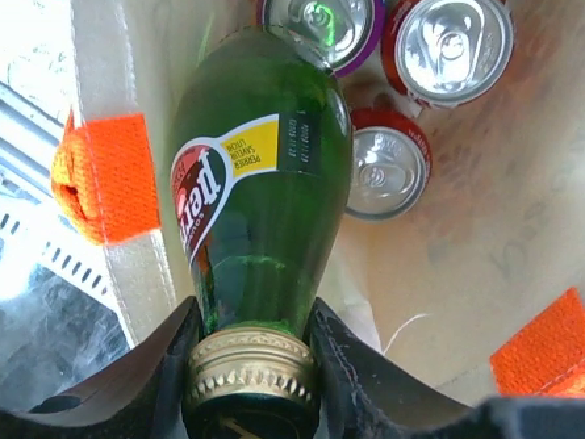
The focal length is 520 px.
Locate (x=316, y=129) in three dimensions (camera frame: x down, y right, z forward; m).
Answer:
(-0.024, 0.006, 0.140)

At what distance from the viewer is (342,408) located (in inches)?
2.61

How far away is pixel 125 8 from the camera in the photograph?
0.466 ft

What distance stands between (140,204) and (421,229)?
18.3cm

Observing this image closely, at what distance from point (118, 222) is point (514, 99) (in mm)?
215

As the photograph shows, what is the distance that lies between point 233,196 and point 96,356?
0.441m

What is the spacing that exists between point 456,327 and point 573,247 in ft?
0.185

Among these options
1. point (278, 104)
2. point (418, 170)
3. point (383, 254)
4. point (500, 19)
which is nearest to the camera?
point (278, 104)

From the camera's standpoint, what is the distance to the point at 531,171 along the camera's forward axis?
0.778 feet

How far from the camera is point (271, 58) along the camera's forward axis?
0.148 m

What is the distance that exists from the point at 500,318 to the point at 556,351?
1.29 inches

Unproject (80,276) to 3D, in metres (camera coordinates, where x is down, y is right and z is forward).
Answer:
(0.053, -0.197, 0.464)

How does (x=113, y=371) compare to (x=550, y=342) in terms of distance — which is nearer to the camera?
(x=113, y=371)

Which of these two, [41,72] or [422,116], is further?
[41,72]

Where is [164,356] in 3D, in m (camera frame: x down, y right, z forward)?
(0.025, -0.023, 0.091)

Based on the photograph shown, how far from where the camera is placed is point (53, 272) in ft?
1.529

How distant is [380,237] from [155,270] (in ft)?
0.579

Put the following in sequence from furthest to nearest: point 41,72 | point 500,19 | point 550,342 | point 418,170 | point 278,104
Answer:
point 41,72 > point 418,170 > point 500,19 > point 550,342 > point 278,104

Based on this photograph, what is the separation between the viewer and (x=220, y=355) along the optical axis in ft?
0.330

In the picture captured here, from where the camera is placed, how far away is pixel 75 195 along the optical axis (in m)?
0.153

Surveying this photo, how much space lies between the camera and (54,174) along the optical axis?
152mm

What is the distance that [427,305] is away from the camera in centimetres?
25.2

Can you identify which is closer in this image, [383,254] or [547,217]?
[547,217]
